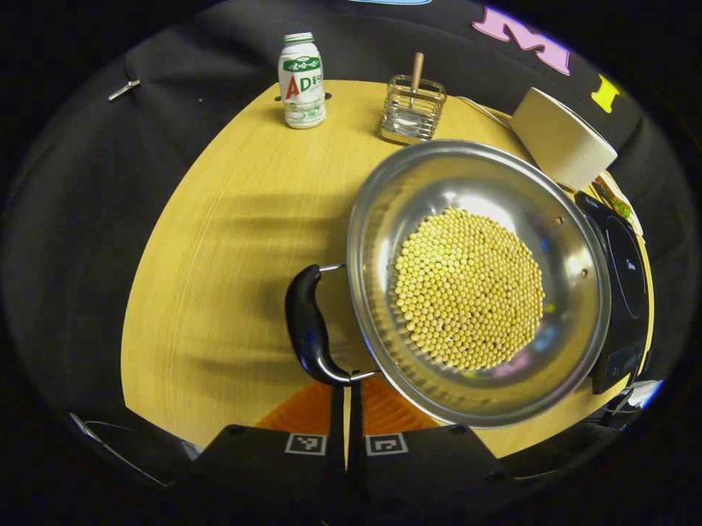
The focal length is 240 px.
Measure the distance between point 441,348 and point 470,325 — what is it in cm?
3.8

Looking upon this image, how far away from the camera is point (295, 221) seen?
22.8 cm

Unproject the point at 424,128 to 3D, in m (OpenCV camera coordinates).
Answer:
(0.101, -0.208, 0.257)

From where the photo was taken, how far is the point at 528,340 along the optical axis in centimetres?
17.7

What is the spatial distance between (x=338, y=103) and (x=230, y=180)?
279 mm

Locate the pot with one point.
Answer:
[566,241]

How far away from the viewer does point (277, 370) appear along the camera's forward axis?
0.166m

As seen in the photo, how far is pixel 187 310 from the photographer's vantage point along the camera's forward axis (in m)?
0.179

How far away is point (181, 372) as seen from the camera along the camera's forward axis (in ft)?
0.501

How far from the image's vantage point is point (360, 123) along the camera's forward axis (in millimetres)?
315

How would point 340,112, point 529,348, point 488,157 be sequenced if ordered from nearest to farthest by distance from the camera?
point 529,348
point 488,157
point 340,112

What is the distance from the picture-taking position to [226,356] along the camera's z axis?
16.7 centimetres

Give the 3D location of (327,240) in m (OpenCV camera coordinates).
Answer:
(-0.022, -0.024, 0.220)

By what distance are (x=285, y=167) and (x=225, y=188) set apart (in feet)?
0.263

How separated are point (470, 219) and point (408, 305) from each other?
0.132 metres

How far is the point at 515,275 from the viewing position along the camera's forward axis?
208 mm

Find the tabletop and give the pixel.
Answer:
(231, 241)

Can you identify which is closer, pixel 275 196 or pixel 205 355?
pixel 205 355

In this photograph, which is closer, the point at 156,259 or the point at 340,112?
the point at 156,259
